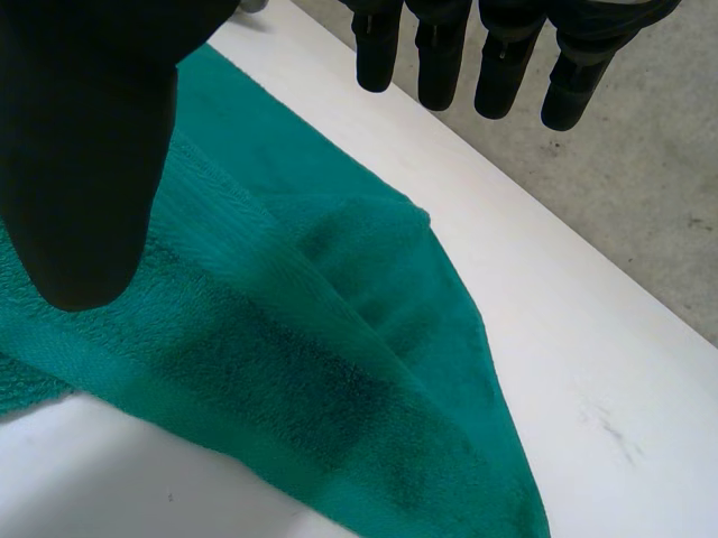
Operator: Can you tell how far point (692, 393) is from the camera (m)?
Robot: About 0.444 m.
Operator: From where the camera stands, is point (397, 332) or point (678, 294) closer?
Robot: The closer one is point (397, 332).
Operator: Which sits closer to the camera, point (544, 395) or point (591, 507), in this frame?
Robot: Point (591, 507), it seems.
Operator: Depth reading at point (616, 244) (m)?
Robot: 0.634 m or so.
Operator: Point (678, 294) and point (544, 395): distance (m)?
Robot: Roughly 0.437 m in a straight line.
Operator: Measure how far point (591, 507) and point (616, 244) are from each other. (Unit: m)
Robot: Around 0.477 m.
